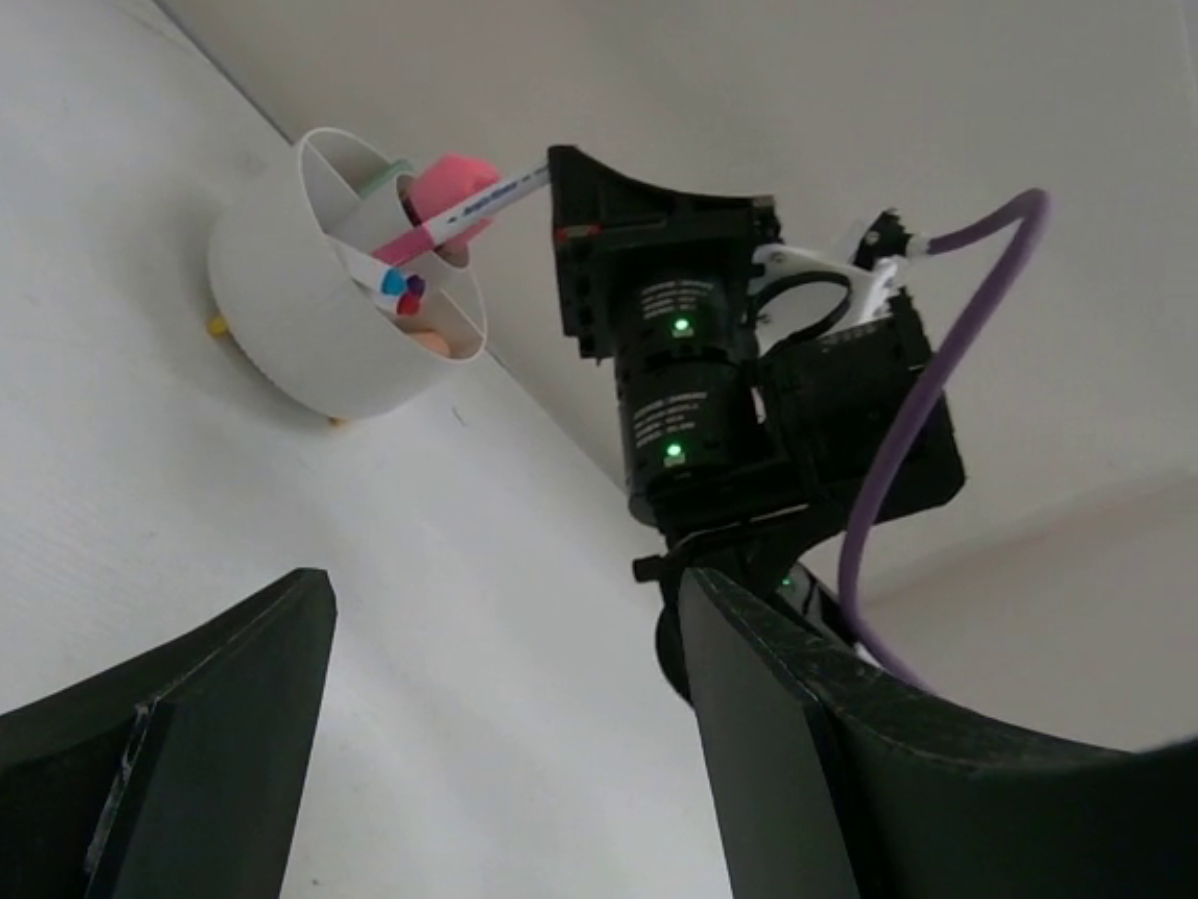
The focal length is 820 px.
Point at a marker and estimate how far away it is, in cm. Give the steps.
Pixel: (449, 224)
Edges: (383, 261), (548, 170)
Apparent size = √((548 − 383)² + (261 − 170)²) = 188 px
Actual size ≈ 9.4 cm
Depth = focal length × actual size / apparent size = 820 × 9.4 / 188 = 41.0 cm
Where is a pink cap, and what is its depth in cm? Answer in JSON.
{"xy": [453, 180], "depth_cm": 41.4}
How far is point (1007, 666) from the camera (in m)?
0.903
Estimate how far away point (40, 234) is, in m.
0.369
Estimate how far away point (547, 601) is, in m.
0.605
